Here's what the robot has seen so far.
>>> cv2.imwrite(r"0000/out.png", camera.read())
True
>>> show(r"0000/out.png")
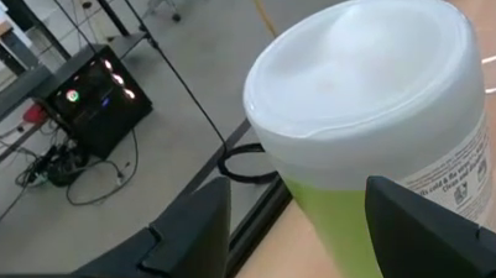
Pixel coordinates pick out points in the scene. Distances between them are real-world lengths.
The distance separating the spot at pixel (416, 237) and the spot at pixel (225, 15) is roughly 3.10 m.
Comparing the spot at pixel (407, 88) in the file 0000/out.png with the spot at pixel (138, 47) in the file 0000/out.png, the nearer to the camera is the spot at pixel (407, 88) in the file 0000/out.png.
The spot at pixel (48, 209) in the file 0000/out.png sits 2.19 m from the camera.
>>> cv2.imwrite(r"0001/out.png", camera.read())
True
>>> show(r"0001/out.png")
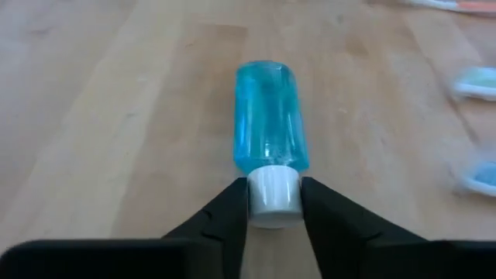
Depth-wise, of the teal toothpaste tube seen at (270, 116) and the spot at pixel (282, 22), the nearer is the teal toothpaste tube seen at (270, 116).
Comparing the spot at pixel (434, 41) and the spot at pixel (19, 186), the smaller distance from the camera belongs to the spot at pixel (19, 186).
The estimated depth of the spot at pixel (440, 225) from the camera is 0.12 m.
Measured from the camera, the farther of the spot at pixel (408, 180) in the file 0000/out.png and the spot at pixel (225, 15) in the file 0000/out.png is the spot at pixel (225, 15) in the file 0000/out.png.
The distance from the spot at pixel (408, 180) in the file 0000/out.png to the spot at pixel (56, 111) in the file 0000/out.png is 2.24 m.
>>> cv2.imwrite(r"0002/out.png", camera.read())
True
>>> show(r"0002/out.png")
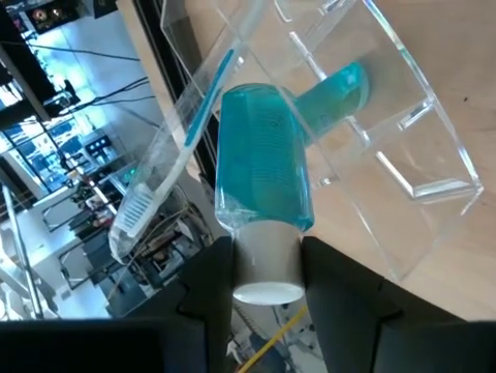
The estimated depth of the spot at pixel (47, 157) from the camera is 4.31 m.
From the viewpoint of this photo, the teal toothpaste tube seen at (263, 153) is 0.12 m away.
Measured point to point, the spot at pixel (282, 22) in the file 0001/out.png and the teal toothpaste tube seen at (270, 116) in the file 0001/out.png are 0.13 m apart.
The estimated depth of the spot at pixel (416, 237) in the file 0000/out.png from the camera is 0.08 m.
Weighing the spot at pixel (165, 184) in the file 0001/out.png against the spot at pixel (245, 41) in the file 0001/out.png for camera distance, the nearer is the spot at pixel (165, 184) in the file 0001/out.png.
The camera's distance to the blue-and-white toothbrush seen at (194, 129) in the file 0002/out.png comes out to 0.19 m.
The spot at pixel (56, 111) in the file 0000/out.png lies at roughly 2.12 m from the camera.
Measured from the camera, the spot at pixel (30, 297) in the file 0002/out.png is 4.47 m away.
